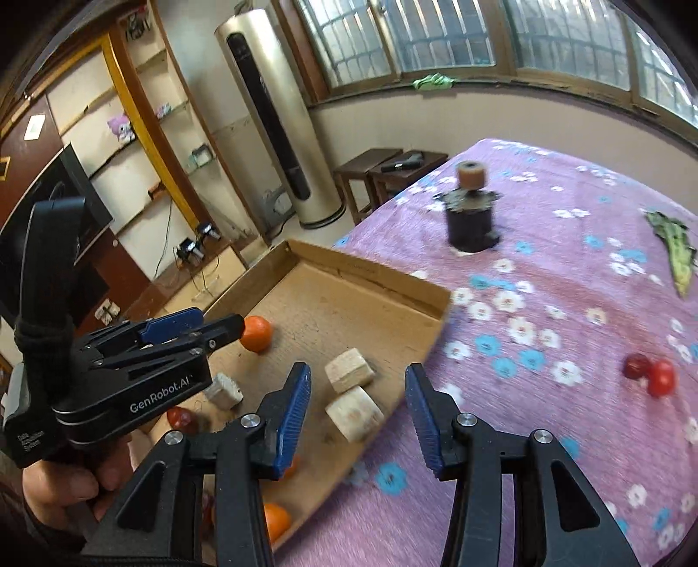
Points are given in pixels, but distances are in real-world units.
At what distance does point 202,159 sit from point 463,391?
1919mm

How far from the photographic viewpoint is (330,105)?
1.47 metres

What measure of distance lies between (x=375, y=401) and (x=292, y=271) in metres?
0.19

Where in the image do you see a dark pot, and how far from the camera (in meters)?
[471, 223], 0.252 meters

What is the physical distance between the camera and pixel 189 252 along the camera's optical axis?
144.1cm

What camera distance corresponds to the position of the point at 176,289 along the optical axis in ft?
4.43

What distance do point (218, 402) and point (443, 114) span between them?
1.43 m

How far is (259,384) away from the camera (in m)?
0.22

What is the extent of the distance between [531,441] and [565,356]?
0.15m

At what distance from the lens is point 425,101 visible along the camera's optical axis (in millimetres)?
1050

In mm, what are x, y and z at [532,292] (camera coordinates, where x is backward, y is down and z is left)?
(-214, -8, -165)

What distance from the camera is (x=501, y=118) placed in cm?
85.0

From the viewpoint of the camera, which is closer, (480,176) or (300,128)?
(480,176)

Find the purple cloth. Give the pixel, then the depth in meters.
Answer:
(545, 244), 0.247 meters

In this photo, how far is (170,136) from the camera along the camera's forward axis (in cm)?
121.0

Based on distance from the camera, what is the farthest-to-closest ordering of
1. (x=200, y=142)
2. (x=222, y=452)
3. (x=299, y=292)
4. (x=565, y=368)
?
(x=200, y=142) > (x=299, y=292) > (x=565, y=368) > (x=222, y=452)

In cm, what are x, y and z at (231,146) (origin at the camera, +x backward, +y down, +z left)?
(-158.5, -113.1, 91.6)

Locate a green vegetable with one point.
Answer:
(674, 253)

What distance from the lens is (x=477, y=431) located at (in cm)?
7.0

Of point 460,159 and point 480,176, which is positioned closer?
point 480,176
